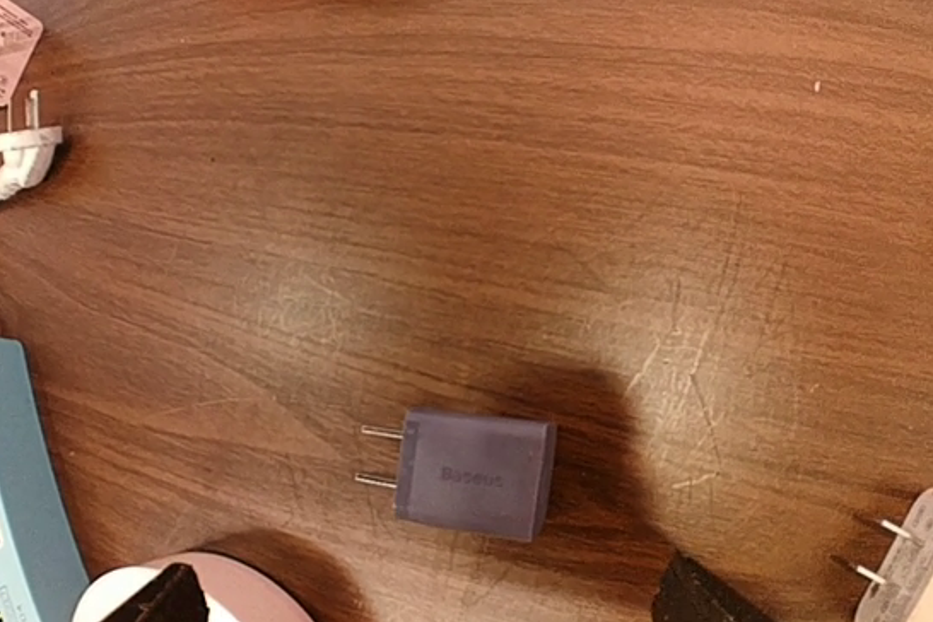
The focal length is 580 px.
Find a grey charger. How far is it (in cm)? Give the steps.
Location: (475, 472)
Edges: (448, 529), (461, 413)
Apparent span = √((461 - 448)² + (529 - 413)²) = 117 px
Actual span ≈ 2.7 cm
Depth = focal length × actual span / apparent span = 580 × 2.7 / 117 = 13.4 cm
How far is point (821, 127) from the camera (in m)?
0.138
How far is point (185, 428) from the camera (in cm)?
18.5
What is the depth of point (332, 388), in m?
0.170
